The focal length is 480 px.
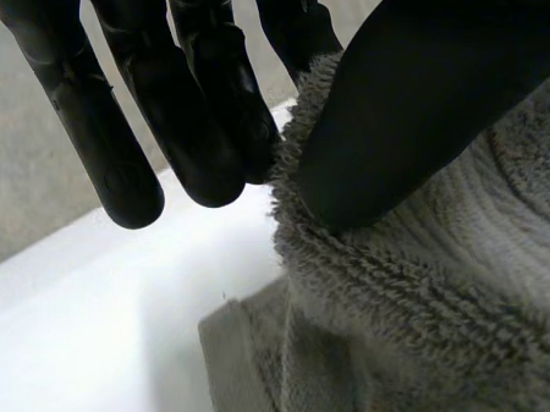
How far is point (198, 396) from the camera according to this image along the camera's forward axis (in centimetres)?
16.1

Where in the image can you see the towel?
(465, 342)

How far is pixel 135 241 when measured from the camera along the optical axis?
341 millimetres

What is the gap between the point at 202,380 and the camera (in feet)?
0.553

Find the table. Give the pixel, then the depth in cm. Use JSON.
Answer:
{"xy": [62, 379], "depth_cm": 21.2}

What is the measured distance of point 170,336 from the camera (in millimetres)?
203

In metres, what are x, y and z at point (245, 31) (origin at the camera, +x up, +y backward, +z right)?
(0.181, -0.497, -0.031)

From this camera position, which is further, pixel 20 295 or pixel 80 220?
pixel 80 220

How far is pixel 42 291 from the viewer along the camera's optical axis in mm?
337

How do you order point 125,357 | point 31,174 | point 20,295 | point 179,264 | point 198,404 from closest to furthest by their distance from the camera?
point 198,404
point 125,357
point 179,264
point 20,295
point 31,174

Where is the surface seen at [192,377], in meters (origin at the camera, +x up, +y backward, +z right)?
(-0.062, -0.172, -0.030)

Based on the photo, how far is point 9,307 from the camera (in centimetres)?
34.0

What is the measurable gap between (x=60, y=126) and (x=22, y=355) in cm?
27.5

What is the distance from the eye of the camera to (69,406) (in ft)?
0.628

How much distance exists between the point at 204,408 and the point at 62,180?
1.280 ft

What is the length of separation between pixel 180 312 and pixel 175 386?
5.0cm

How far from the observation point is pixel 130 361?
0.200m

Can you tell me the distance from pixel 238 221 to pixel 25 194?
298 mm

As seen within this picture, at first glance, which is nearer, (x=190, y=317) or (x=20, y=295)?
(x=190, y=317)
